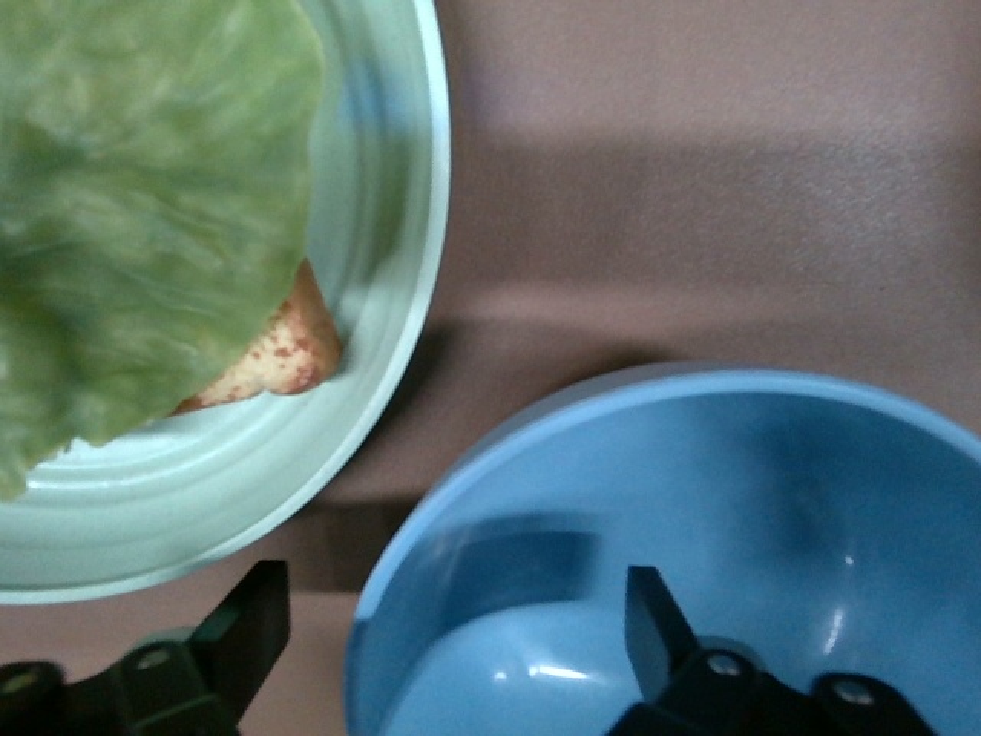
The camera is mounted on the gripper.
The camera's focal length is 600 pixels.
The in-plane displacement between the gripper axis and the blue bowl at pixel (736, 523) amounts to 72 mm right and 25 mm up.
